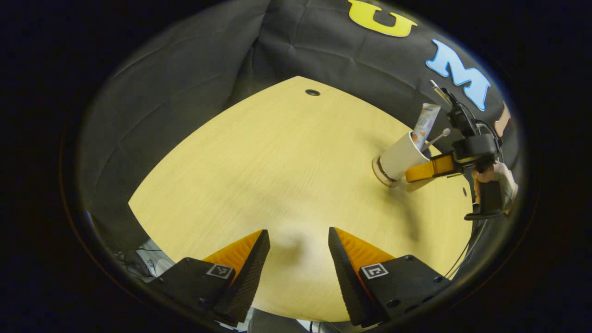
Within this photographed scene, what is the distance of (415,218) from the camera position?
0.270m

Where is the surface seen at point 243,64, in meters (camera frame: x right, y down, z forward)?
(-0.319, -0.716, 0.622)

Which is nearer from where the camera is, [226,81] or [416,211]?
[416,211]

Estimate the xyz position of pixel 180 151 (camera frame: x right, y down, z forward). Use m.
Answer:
(-0.275, -0.051, 0.269)

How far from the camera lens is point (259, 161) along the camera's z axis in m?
0.292

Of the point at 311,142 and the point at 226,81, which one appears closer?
the point at 311,142

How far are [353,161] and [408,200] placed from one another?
0.190m

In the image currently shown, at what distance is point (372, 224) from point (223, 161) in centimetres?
33.4

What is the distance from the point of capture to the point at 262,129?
345mm

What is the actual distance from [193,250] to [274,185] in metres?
0.206

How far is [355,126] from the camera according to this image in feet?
1.357

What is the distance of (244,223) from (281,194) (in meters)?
0.087

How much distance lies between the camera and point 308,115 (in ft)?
1.321

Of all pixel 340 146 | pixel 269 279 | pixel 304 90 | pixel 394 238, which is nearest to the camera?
pixel 269 279

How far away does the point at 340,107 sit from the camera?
46.2cm

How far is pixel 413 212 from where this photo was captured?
0.916 ft

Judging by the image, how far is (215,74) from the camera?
0.507 m

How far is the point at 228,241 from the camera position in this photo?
195mm

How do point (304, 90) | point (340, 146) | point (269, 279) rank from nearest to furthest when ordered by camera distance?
point (269, 279) < point (340, 146) < point (304, 90)

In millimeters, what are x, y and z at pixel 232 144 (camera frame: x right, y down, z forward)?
(-144, -69, 305)

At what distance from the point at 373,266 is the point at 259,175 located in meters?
0.247

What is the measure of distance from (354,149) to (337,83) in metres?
0.462
